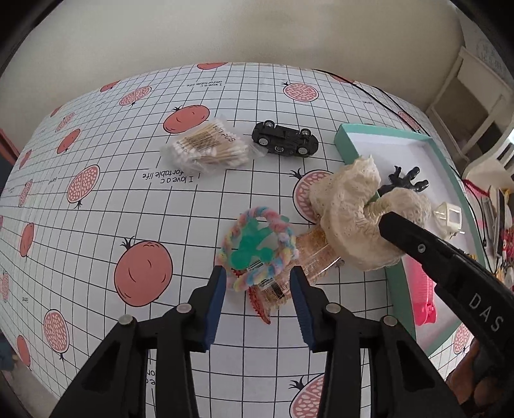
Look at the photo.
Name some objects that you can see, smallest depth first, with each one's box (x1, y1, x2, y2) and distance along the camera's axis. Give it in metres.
1. pastel fluffy ring: [217, 206, 298, 291]; 0.143 m
2. green plastic toy: [230, 216, 289, 270]; 0.154 m
3. clear plastic bottle: [248, 225, 340, 323]; 0.156 m
4. black plastic toy: [377, 166, 429, 196]; 0.186 m
5. cotton swab pack: [161, 118, 266, 172]; 0.186 m
6. black toy car: [252, 120, 319, 157]; 0.201 m

